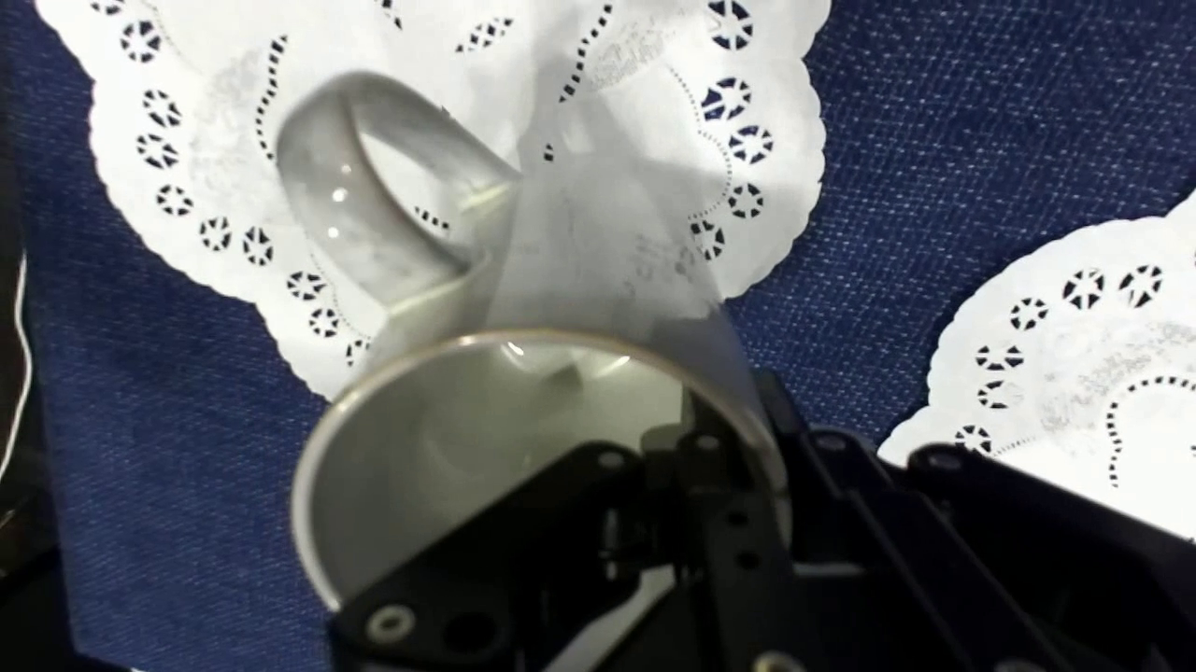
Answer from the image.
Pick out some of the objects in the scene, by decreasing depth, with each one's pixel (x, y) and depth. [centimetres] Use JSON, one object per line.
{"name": "white paper doily", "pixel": [1073, 367], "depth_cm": 22.1}
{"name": "white paper doily", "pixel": [192, 100], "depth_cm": 21.8}

